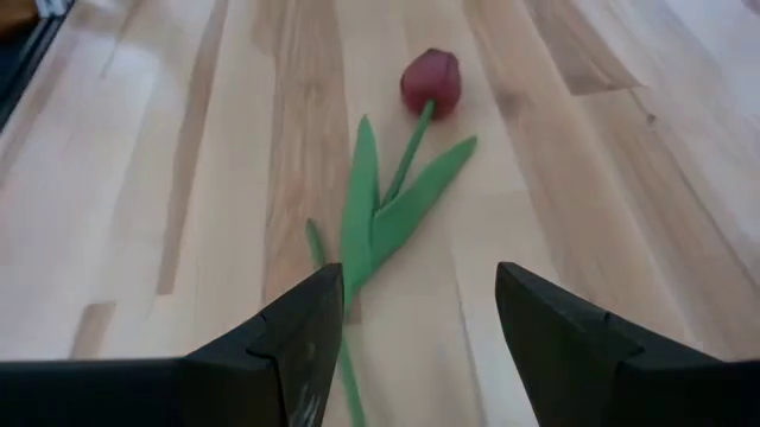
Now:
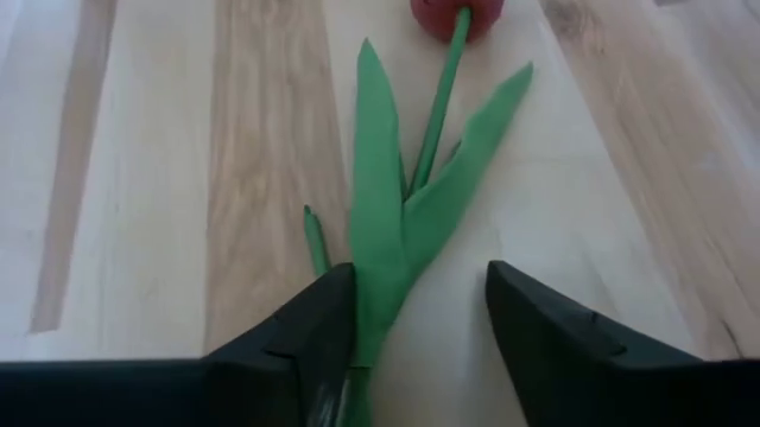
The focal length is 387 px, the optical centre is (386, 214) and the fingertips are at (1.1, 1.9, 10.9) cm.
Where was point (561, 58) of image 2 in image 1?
[503, 130]
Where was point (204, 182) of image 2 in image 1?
[264, 205]
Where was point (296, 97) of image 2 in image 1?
[324, 154]
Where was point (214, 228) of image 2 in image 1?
[269, 235]
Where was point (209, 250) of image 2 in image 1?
[265, 250]
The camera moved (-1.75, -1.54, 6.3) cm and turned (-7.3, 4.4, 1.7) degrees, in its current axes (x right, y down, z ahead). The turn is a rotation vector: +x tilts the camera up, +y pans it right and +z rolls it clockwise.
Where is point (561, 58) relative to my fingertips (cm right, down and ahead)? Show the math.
Match in image 1: (503, 130)
Lens distortion: small
With the camera's turn undone = (503, 130) rotated by (7.3, -4.4, -1.7) degrees = (472, 76)
Parallax in x = 472 - 561 = -89 px
Pixels from centre = 472 - 386 = 86 px
Depth = (focal length * move right - pixels from centre * move ahead) / parallax = (387 * (-1.75) - 86 * 6.3) / (-89) = (-677.25 - 541.8) / (-89) = -1219.05 / (-89) = 13.7 cm
Right of the camera = (x - centre x) * depth / focal length = (561 - 386) * 13.7 / 387 = 6.2 cm
Down from the camera = (y - centre y) * depth / focal length = (58 - 214) * 13.7 / 387 = -5.5 cm
Offset = (right, down, depth) - fingertips = (6.2, -5.5, 13.7) - (1.1, 1.9, 10.9) = (5.1, -7.4, 2.8) cm
Would the fingertips close on that exact spot? no
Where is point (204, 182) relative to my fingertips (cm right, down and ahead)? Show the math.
Match in image 1: (264, 205)
Lens distortion: small
With the camera's turn undone = (264, 205) rotated by (7.3, -4.4, -1.7) degrees = (228, 159)
Parallax in x = 228 - 204 = 24 px
Pixels from centre = 228 - 386 = -158 px
Depth = (focal length * move right - pixels from centre * move ahead) / parallax = (387 * (-1.75) - (-158) * 6.3) / 24 = (-677.25 - (-995.4)) / 24 = 318.15 / 24 = 13.3 cm
Right of the camera = (x - centre x) * depth / focal length = (204 - 386) * 13.3 / 387 = -6.3 cm
Down from the camera = (y - centre y) * depth / focal length = (182 - 214) * 13.3 / 387 = -1.1 cm
Offset = (right, down, depth) - fingertips = (-6.3, -1.1, 13.3) - (1.1, 1.9, 10.9) = (-7.4, -3.0, 2.4) cm
Would the fingertips close on that exact spot? no
